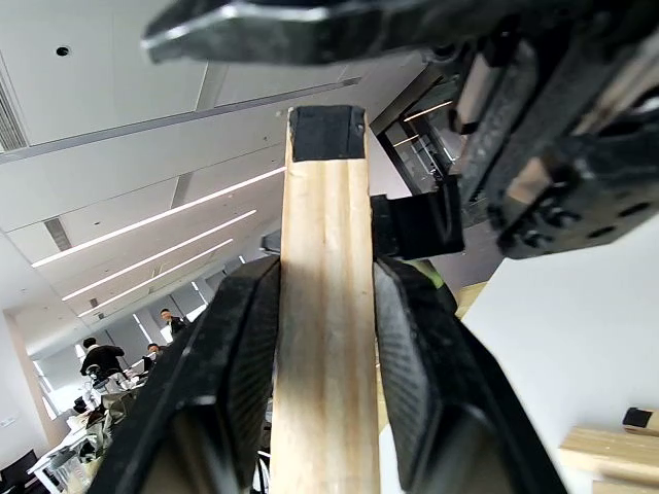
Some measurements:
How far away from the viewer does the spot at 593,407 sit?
33.8 cm.

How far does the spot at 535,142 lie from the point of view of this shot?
8.3 cm.

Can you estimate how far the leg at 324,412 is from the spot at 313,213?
5.8 cm.

